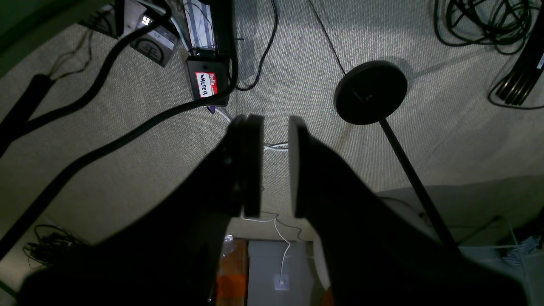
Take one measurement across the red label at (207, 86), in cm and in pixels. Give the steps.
Real span ≈ 6.4 cm
Opposite edges: (204, 72), (210, 96)
Apparent span = √((210 − 204)² + (96 − 72)²) = 25 px
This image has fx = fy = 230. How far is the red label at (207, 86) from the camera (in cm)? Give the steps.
Distance = focal length × real span ÷ apparent span = 230 × 6.4 ÷ 25 = 58.9 cm
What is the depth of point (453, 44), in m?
0.640
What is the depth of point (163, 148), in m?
0.894
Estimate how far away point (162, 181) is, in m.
1.024
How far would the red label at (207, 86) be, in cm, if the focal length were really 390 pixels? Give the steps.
Distance = focal length × real span ÷ apparent span = 390 × 6.4 ÷ 25 = 99.8 cm
